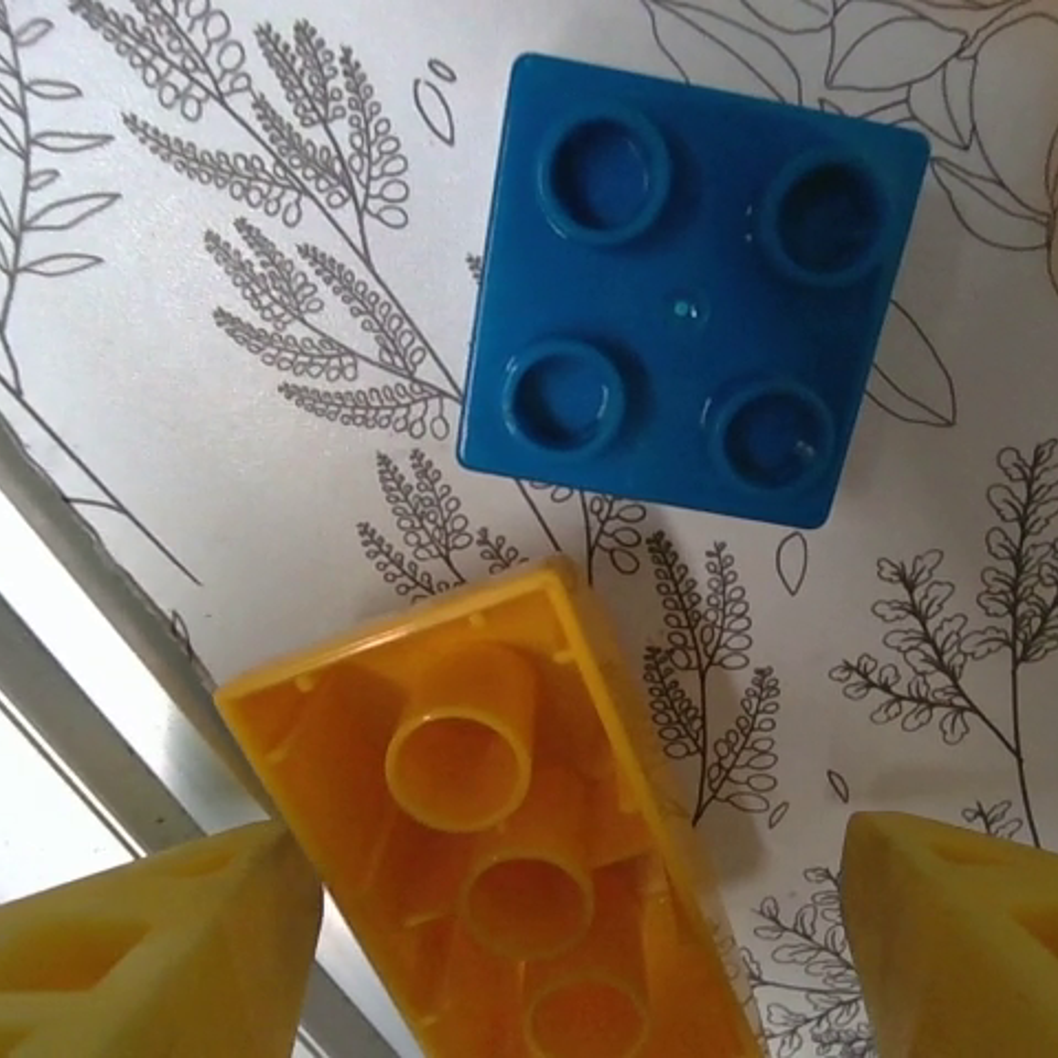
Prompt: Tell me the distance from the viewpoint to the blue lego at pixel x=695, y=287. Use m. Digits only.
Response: 0.068

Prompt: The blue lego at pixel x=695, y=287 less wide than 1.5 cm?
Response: no

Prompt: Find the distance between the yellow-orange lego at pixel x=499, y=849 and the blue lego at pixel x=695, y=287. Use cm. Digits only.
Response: 5.1

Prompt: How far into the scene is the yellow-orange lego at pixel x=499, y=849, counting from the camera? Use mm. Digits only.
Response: 77

